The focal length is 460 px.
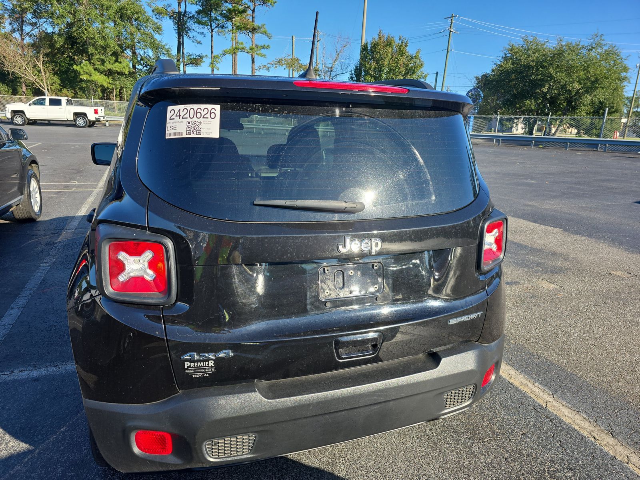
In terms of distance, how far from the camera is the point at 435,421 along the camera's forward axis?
254 centimetres

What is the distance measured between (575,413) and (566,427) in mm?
186

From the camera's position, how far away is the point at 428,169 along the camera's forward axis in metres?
2.18

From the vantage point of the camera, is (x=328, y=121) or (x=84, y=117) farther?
(x=84, y=117)

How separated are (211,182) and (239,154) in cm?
17

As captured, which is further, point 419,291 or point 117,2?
point 117,2

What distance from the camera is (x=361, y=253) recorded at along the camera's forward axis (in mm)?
1887

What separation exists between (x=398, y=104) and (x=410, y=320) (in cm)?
98

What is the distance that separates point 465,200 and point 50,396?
8.76 ft

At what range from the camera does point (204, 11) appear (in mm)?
36719

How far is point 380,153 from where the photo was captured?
6.77ft

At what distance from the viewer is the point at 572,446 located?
2.47 m

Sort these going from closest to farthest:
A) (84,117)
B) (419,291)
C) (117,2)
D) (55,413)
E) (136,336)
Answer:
(136,336) < (419,291) < (55,413) < (84,117) < (117,2)

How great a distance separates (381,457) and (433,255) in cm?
112

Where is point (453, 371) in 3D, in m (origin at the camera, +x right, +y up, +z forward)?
(0.60, -0.59, 2.06)

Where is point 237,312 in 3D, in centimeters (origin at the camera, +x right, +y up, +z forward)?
(-32, -28, 177)

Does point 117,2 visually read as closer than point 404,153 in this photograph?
No

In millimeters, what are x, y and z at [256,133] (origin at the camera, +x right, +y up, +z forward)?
(-271, 452, 1948)

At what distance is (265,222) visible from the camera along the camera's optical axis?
70.6 inches

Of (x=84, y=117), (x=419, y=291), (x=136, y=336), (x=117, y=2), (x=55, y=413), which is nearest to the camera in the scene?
(x=136, y=336)

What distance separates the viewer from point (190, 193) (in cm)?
178

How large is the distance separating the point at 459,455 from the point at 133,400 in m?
1.65

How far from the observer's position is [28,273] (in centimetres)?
485
